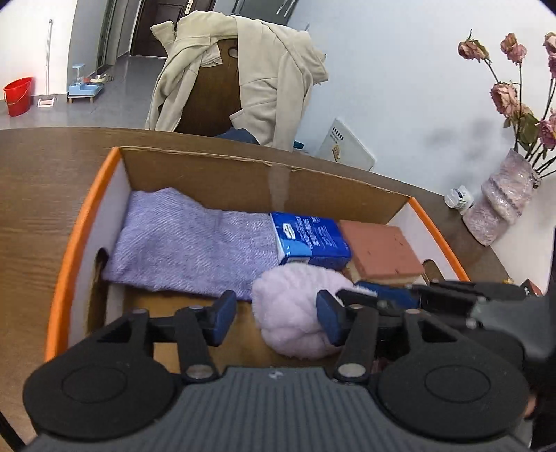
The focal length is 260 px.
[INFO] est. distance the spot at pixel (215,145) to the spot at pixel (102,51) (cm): 348.4
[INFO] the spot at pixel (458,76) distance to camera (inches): 23.9
